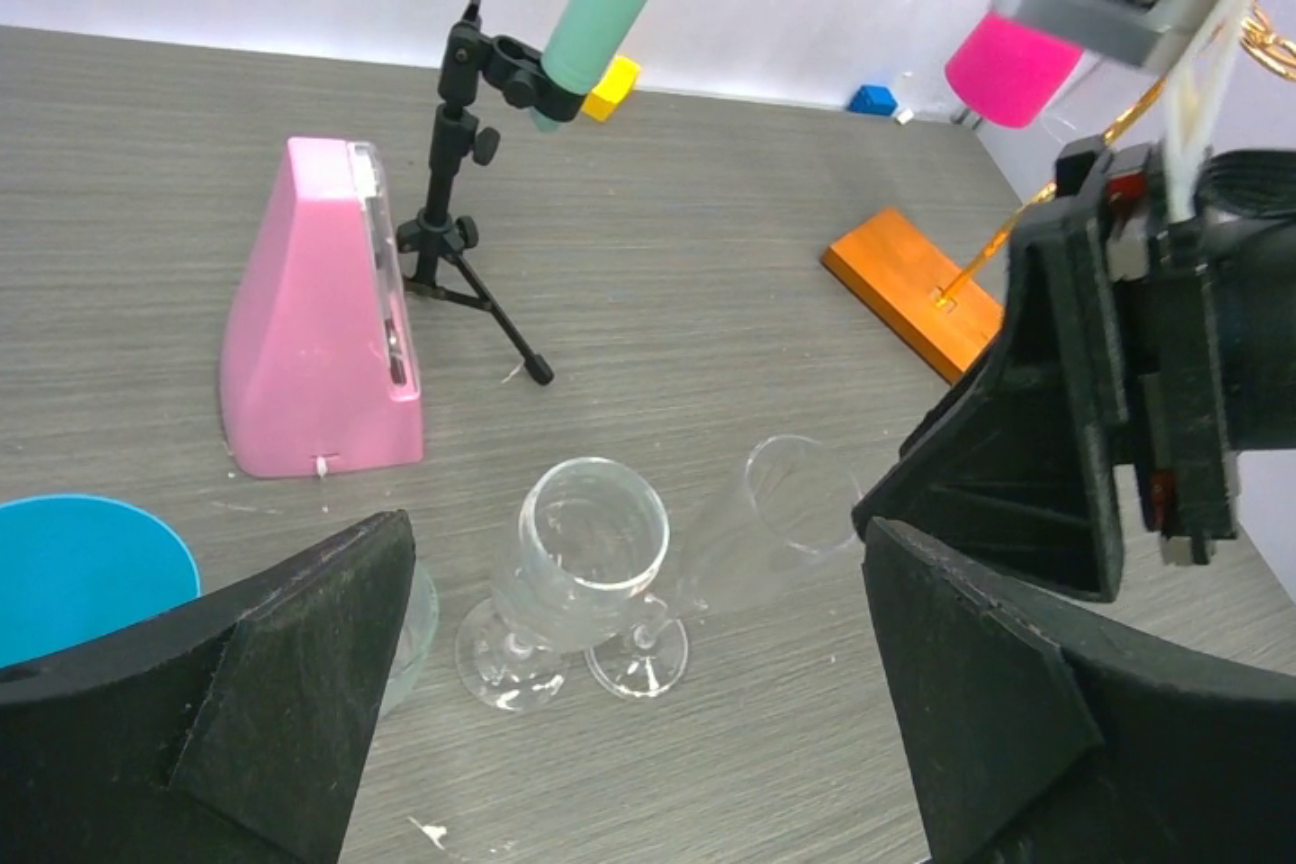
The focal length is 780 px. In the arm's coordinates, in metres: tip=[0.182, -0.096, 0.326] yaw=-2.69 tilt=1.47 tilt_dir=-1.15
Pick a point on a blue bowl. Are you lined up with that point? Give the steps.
Blue bowl: pixel (53, 567)
Going straight down, the gripper lands at: (438, 796)
Offset right in the image ≈ -0.160 m
Offset up in the image ≈ 0.049 m
Image right, in the arm's axes = (cos(yaw), sin(yaw)) = (cos(-2.69), sin(-2.69)) = (-0.900, -0.436)
Image up, in the arm's axes = (-sin(yaw), cos(yaw)) = (0.436, -0.900)
Move = offset right · image right + offset up · image up = -0.160 · (-0.900, -0.436) + 0.049 · (0.436, -0.900) = (0.165, 0.026) m
Goal = tip + move = (0.182, -0.096) + (0.165, 0.026) = (0.347, -0.070) m
Length of the move = √(0.165² + 0.026²) = 0.167 m
Lined up (within 0.02 m)? 0.167 ≥ 0.02, so no
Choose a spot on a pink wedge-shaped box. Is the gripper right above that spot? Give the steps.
Pink wedge-shaped box: pixel (317, 359)
Going straight down, the gripper lands at: (438, 796)
Offset right in the image ≈ -0.098 m
Offset up in the image ≈ 0.181 m
Image right, in the arm's axes = (cos(yaw), sin(yaw)) = (cos(-2.69), sin(-2.69)) = (-0.900, -0.436)
Image up, in the arm's axes = (-sin(yaw), cos(yaw)) = (0.436, -0.900)
Move = offset right · image right + offset up · image up = -0.098 · (-0.900, -0.436) + 0.181 · (0.436, -0.900) = (0.167, -0.120) m
Goal = tip + move = (0.182, -0.096) + (0.167, -0.120) = (0.349, -0.216) m
Length of the move = √(0.167² + (-0.120)²) = 0.206 m
Lined up (within 0.02 m)? 0.206 ≥ 0.02, so no
